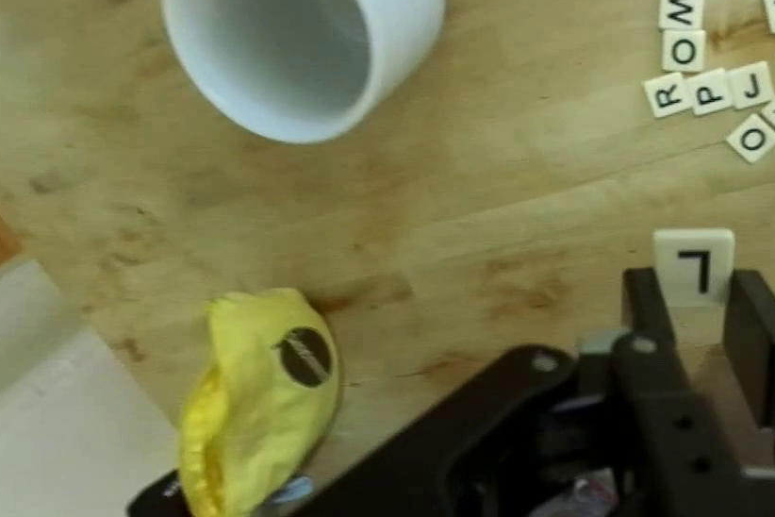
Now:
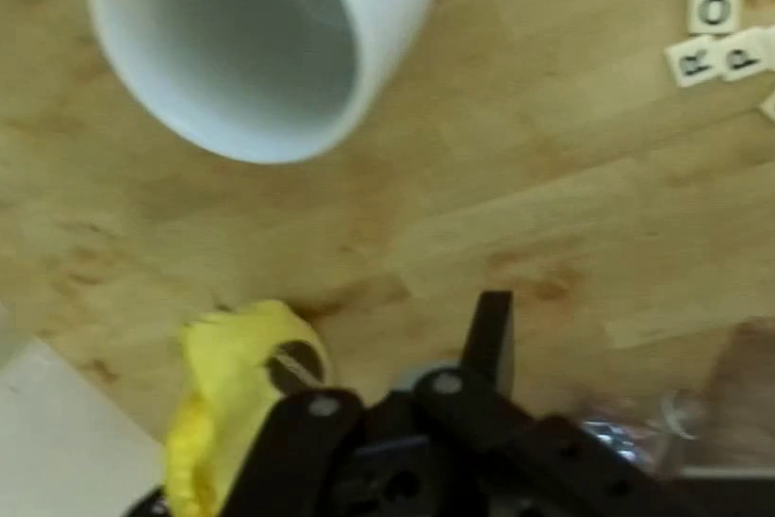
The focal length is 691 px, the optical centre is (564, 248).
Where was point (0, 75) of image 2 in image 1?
[81, 70]
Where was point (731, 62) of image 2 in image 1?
[699, 98]
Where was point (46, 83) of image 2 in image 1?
[118, 79]
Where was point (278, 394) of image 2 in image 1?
[288, 377]
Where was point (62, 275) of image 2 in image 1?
[107, 253]
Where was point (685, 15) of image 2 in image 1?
[659, 54]
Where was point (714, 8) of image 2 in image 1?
[683, 49]
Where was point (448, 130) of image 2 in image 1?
[453, 143]
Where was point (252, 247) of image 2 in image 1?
[274, 239]
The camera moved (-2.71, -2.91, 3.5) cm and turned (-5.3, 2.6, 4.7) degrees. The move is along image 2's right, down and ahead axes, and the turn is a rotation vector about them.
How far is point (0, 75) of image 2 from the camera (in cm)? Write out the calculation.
In image 1: (81, 70)
Lens distortion: small
Without the rotation = (81, 70) rotated by (5.3, -2.6, -4.7) degrees = (2, 37)
Shift in y = 37 − 75 = -38 px
Pixels from centre = 37 − 248 = -211 px
Depth = (focal length × move down − pixels from centre × move ahead) / shift = (691 × (-2.91) − (-211) × 3.5) / (-38) = (-2010.81 − (-738.5)) / (-38) = -1272.31 / (-38) = 33.5 cm
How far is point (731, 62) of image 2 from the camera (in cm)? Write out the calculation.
In image 1: (699, 98)
Lens distortion: small
Without the rotation = (699, 98) rotated by (5.3, -2.6, -4.7) degrees = (654, 21)
Shift in x = 654 − 731 = -77 px
Pixels from centre = 654 − 564 = 90 px
Depth = (focal length × move right − pixels from centre × move ahead) / shift = (691 × (-2.71) − 90 × 3.5) / (-77) = (-1872.61 − 315) / (-77) = -2187.61 / (-77) = 28.4 cm
